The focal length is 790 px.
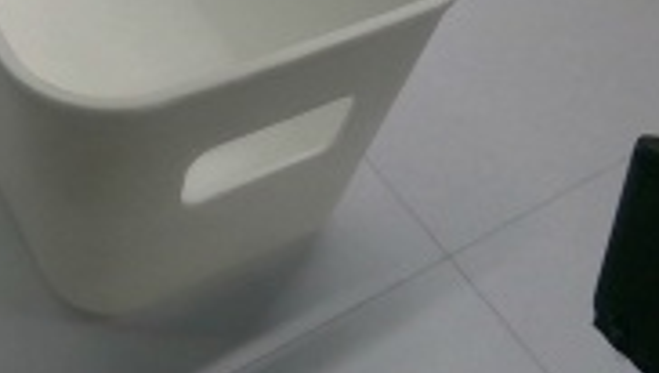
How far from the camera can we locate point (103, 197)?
145mm

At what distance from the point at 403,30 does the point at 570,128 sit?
0.460ft

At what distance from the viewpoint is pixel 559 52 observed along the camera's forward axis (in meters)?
0.300

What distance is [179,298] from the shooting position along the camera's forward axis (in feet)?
0.685

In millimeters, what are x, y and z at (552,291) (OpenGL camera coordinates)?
(62, -31, -239)

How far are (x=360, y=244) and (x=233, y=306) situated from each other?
0.142 ft

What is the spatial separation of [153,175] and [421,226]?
0.377 feet

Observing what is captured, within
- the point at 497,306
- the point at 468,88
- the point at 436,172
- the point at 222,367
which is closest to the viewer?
the point at 222,367

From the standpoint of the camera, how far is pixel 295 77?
144 millimetres

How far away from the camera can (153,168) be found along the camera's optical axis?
0.142 metres

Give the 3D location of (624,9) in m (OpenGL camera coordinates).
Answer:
(0.106, 0.065, -0.322)

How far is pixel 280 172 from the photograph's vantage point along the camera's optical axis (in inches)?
7.06

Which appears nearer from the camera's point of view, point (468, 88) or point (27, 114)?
point (27, 114)

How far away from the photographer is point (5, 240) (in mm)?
206

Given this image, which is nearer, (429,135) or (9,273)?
(9,273)

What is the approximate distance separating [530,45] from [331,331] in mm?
141

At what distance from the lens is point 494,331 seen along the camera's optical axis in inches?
8.94

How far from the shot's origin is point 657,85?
30.0 centimetres

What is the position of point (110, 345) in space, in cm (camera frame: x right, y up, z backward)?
(-5.7, -4.1, -19.6)

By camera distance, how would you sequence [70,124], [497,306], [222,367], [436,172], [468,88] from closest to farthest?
1. [70,124]
2. [222,367]
3. [497,306]
4. [436,172]
5. [468,88]

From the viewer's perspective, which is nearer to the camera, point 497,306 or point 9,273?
point 9,273

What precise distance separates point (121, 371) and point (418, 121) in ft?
0.421

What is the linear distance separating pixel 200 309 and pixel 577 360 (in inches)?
4.07
